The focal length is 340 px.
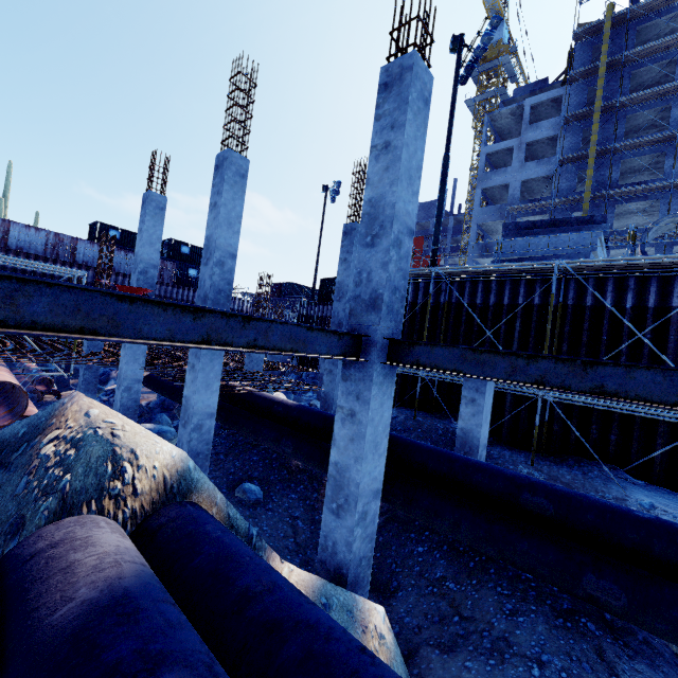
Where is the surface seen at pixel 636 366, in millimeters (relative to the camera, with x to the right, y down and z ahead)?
(2797, 254, 3191)

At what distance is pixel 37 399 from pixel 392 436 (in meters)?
17.3

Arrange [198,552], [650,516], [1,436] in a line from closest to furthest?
[198,552] < [1,436] < [650,516]

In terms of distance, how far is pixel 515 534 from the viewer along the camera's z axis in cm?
530

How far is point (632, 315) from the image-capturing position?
10.3 metres

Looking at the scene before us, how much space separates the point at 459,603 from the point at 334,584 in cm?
232

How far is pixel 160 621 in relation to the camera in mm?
1982

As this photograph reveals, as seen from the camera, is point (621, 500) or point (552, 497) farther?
point (621, 500)

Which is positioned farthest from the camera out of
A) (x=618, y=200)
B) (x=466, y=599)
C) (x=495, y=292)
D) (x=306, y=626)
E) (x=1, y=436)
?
(x=618, y=200)

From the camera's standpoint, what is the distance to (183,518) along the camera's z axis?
353 cm

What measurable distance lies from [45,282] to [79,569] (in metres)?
1.92

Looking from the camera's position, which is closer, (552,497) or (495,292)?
(552,497)

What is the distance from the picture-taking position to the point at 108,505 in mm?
3586

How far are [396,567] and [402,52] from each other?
928 cm

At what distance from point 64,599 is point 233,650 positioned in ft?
3.69

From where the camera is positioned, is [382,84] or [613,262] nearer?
[382,84]

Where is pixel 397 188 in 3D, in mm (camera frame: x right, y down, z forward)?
(837, -2150, 4828)

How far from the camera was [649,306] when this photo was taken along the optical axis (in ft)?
32.8

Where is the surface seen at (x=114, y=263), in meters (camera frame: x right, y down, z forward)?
(-19.67, -6.65, 29.77)

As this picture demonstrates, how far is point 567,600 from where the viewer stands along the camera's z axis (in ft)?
16.8

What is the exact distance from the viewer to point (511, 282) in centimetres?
1260

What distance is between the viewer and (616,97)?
30609 millimetres

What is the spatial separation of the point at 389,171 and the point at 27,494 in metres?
5.87
